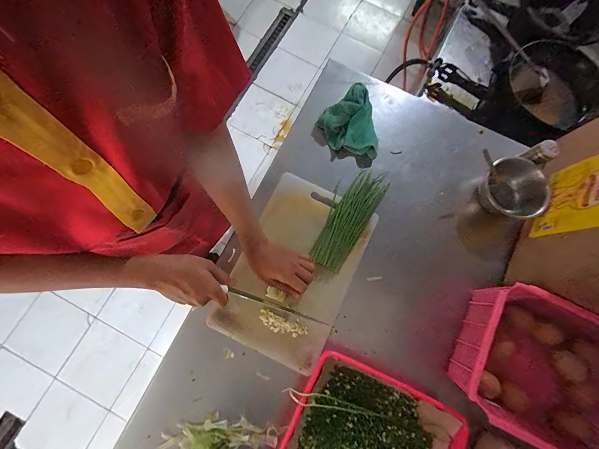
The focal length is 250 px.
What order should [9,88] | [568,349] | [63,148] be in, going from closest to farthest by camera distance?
[9,88]
[63,148]
[568,349]

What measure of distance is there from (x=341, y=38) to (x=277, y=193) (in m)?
1.511

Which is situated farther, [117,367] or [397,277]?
[117,367]

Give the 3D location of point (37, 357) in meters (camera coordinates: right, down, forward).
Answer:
(-1.189, 0.602, 1.148)

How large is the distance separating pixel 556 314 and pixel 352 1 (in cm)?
196.9

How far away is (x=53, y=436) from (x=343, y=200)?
5.282ft

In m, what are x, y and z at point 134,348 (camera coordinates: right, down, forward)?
(-0.763, 0.576, 1.174)

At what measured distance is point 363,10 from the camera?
1576 mm

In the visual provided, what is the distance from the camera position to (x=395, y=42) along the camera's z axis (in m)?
1.551

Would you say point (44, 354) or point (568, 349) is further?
point (44, 354)

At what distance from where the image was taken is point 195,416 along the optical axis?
0.460m

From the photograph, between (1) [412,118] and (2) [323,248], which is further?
(1) [412,118]

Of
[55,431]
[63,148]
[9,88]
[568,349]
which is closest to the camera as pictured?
[9,88]

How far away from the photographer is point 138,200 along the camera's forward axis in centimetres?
29.4

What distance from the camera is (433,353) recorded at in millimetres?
518

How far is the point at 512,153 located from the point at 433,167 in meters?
0.159

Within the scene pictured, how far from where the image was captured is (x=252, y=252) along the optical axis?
0.457m

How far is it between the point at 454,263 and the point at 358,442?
39.2 centimetres

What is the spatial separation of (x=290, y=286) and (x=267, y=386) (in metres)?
0.199

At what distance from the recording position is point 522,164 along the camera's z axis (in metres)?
0.521

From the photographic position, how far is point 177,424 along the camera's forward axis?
1.494 feet

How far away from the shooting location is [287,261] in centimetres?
47.5

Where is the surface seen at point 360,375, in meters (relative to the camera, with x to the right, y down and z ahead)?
(0.115, 0.284, 0.476)
